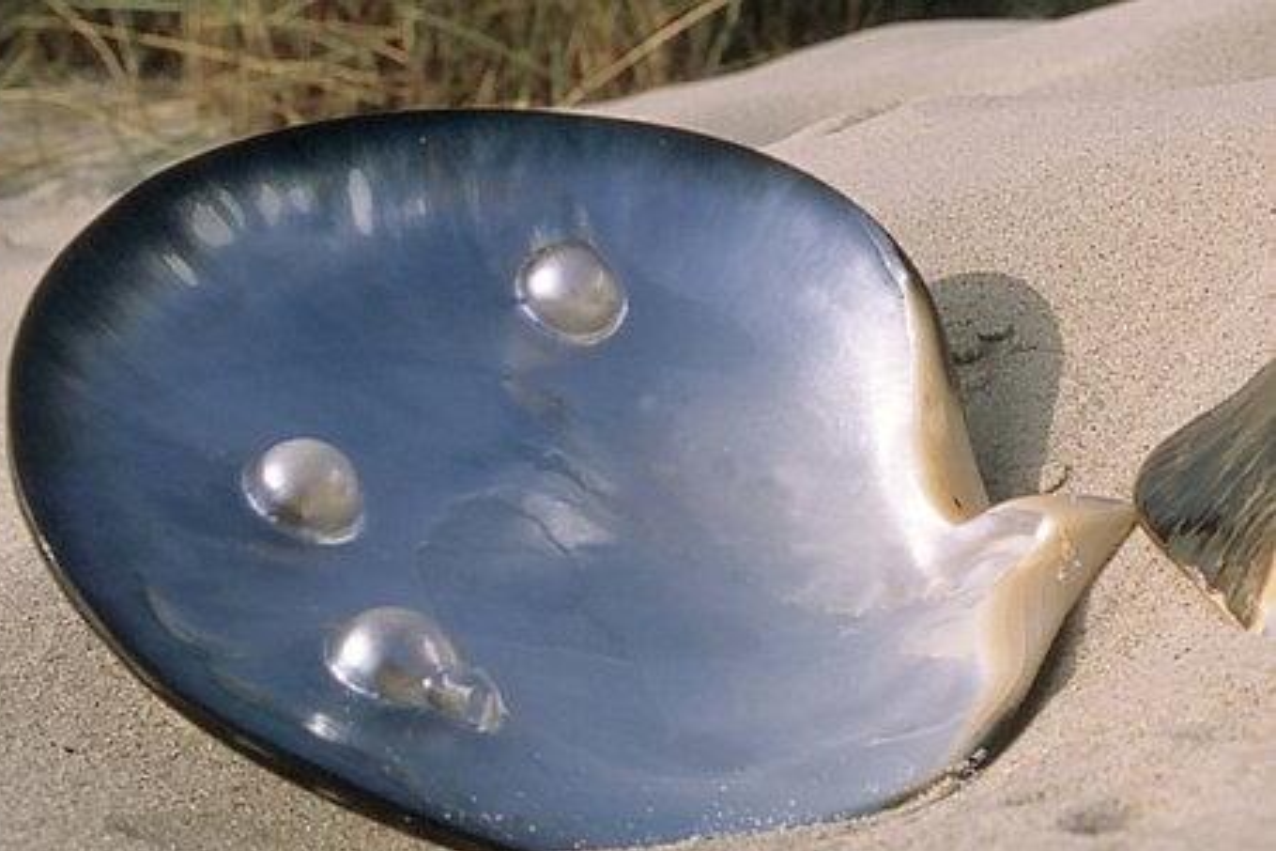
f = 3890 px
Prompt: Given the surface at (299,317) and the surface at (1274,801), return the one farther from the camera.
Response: the surface at (299,317)

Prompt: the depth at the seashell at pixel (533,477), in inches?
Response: 22.3 inches

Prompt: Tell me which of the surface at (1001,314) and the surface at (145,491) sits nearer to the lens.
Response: the surface at (145,491)

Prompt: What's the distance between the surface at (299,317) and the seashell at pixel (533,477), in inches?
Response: 1.7 inches

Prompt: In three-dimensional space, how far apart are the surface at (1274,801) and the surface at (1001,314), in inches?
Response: 6.5 inches

